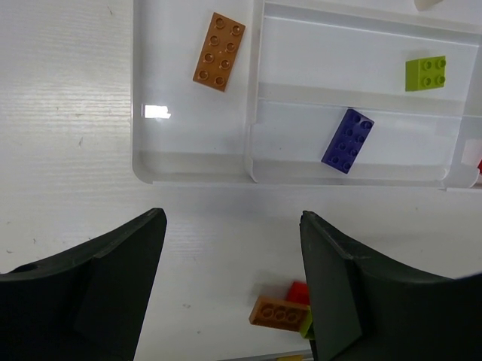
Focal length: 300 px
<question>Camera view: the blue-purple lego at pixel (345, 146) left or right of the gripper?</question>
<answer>Right</answer>
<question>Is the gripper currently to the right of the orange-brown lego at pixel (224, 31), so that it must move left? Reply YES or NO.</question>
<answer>YES</answer>
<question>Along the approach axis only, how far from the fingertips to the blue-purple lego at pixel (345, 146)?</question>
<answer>About 14.9 centimeters</answer>
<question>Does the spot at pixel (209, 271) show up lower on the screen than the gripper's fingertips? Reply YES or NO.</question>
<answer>YES</answer>
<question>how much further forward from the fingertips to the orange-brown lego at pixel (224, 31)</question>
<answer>About 19.6 centimeters</answer>
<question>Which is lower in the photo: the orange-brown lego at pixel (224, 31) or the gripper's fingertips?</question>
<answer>The gripper's fingertips</answer>
